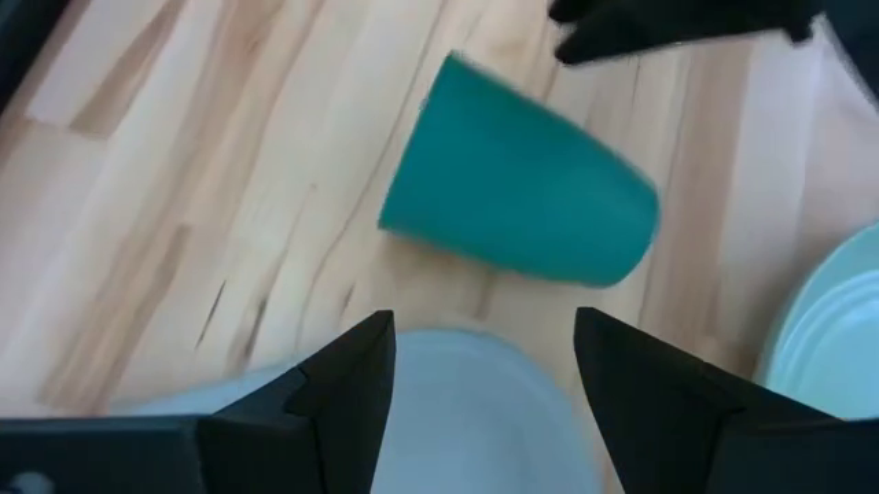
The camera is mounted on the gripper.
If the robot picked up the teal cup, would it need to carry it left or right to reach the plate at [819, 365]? right
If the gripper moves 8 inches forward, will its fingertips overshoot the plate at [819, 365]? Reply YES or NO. YES
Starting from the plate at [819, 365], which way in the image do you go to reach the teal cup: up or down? up
